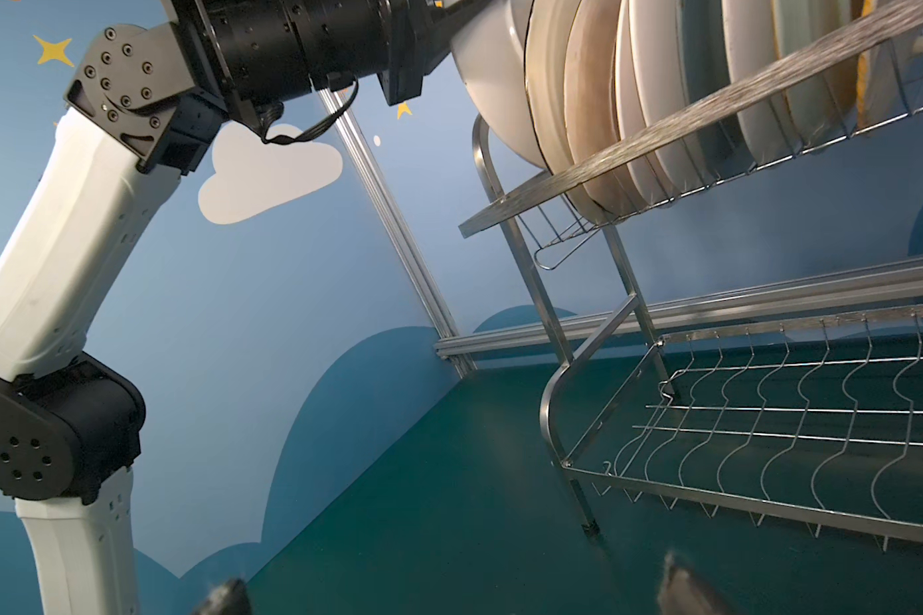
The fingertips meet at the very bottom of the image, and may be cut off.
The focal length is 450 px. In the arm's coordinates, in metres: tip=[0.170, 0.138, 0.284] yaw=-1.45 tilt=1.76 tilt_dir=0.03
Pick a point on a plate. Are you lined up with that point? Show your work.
Plate: pixel (589, 55)
Where the gripper would land if lowered vertically: below the image
Error right in the image ≈ 0.168 m
Error up in the image ≈ 0.260 m
Image right, in the arm's axes = (cos(yaw), sin(yaw)) = (cos(-1.45), sin(-1.45)) = (0.121, -0.993)
Image up, in the arm's axes = (-sin(yaw), cos(yaw)) = (0.993, 0.121)
Move = error right × image right + error up × image up = 0.168 × (0.121, -0.993) + 0.260 × (0.993, 0.121) = (0.279, -0.135) m
Target = tip + move = (0.170, 0.138) + (0.279, -0.135) = (0.449, 0.003) m
Length of the move = √(0.279² + (-0.135)²) = 0.310 m
Lined up (within 0.02 m)? 0.310 ≥ 0.02, so no
